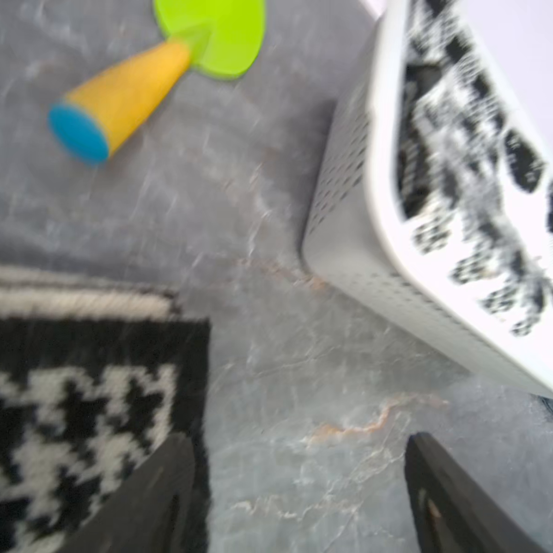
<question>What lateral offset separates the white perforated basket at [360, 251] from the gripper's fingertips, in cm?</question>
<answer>Roughly 3.5 centimetres to the right.</answer>
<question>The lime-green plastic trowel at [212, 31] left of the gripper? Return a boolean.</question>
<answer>True</answer>
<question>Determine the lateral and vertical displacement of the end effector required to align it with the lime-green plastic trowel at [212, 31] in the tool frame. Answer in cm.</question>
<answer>Shift 5.7 centimetres to the left and 13.2 centimetres up.</answer>
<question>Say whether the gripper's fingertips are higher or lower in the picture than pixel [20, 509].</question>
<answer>In the picture, the gripper's fingertips appear higher than pixel [20, 509].</answer>
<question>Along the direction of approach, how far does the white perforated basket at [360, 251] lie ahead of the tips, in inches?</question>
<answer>Still 3.4 inches.</answer>
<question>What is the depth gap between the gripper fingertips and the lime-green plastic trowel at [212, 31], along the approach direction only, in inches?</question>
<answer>8.1 inches more.</answer>
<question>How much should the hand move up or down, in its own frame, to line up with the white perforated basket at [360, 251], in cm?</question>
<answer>The gripper's vertical error to the white perforated basket at [360, 251], expressed in its own frame, is 2.5 centimetres up.</answer>
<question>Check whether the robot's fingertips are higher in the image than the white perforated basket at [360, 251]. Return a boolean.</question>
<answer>False.</answer>
